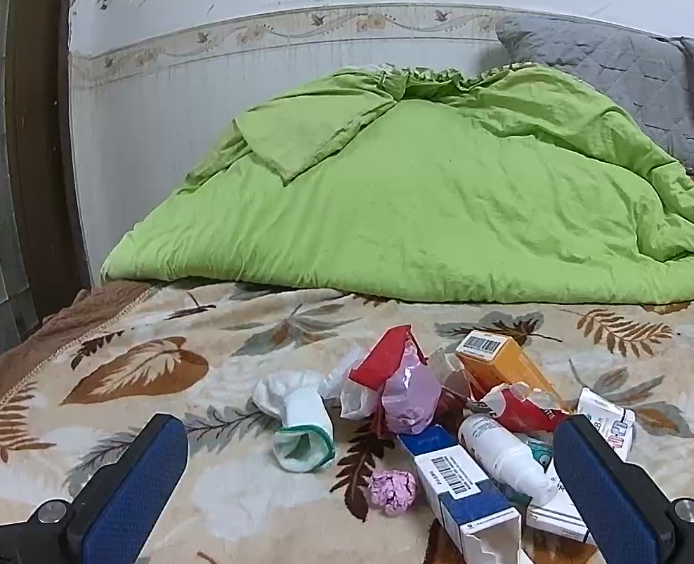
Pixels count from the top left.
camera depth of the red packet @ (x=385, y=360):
291 millimeters
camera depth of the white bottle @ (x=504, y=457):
242 millimeters
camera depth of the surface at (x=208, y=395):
395 millimeters
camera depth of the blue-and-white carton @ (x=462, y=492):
222 millimeters
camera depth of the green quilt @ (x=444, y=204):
677 millimeters
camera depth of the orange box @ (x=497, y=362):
271 millimeters
